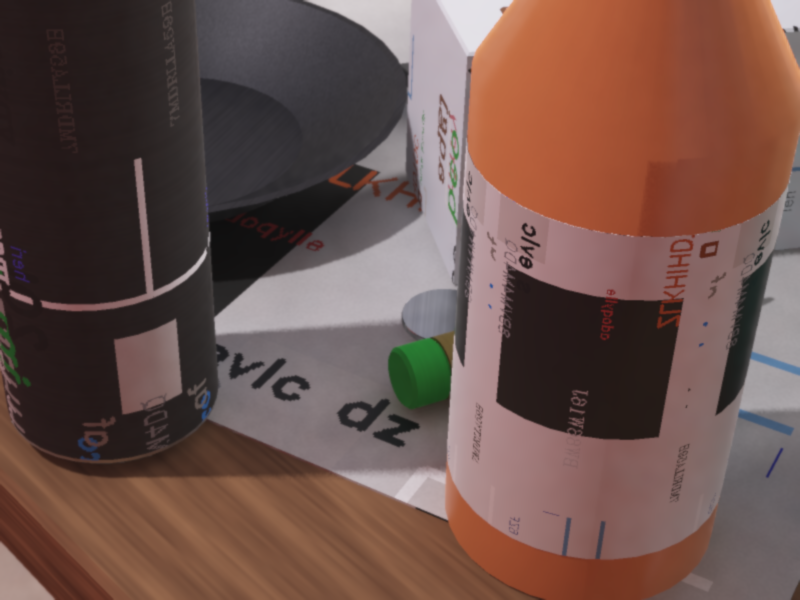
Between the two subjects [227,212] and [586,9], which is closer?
[586,9]

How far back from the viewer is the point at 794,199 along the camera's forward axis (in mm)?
425

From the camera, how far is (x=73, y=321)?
0.321 metres

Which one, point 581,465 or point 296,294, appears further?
point 296,294

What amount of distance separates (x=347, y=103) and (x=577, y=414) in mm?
215

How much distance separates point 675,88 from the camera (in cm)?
25.0

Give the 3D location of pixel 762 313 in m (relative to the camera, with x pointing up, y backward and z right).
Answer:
(-0.004, -0.410, 0.103)

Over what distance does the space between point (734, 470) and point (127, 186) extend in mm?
164

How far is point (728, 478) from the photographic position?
1.162 ft

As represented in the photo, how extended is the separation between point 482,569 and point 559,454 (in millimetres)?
47

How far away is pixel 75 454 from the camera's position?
0.345 m

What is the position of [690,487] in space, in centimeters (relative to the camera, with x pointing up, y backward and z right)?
(-4.0, -30.6, 6.2)

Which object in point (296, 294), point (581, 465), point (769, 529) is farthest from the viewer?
point (296, 294)

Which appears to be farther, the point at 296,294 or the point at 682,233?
the point at 296,294

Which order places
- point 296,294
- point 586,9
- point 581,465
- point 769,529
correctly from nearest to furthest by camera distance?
point 586,9 < point 581,465 < point 769,529 < point 296,294

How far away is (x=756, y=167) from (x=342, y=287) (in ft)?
0.578

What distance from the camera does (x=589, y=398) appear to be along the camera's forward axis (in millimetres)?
285

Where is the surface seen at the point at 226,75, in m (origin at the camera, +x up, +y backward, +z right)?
(0.079, -0.506, -0.061)

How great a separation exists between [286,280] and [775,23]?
0.189m

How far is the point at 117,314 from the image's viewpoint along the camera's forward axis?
0.322 metres

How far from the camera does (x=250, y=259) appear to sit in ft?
1.393

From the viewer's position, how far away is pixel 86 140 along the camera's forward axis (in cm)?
29.5

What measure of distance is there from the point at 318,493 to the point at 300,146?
0.516ft
